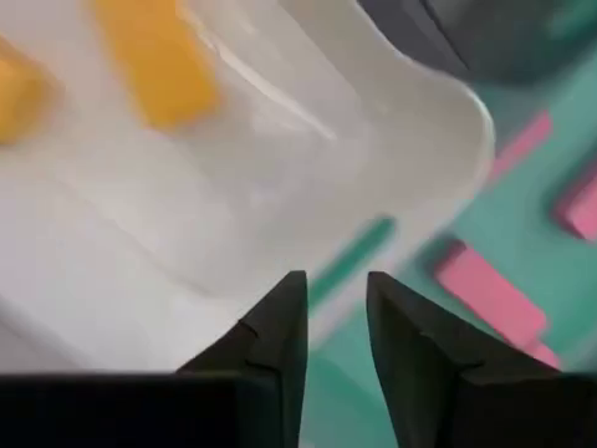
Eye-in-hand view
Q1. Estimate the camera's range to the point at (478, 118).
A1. The point at (478, 118) sits about 12.1cm away.

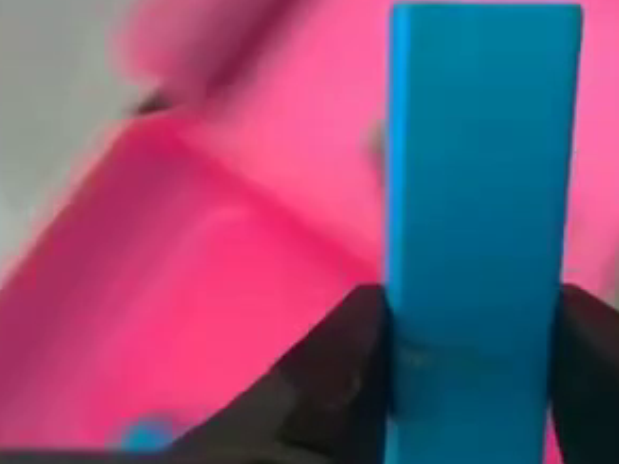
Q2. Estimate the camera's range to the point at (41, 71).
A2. The point at (41, 71) sits about 133.7cm away.

